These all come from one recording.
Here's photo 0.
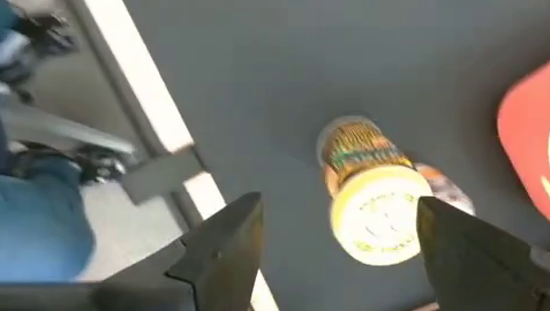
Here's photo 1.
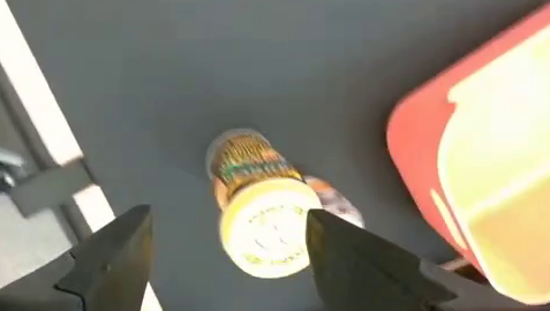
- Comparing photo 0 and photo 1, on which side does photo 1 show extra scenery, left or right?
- Right
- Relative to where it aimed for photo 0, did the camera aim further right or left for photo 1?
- Right
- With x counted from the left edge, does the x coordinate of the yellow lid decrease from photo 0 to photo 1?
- Yes
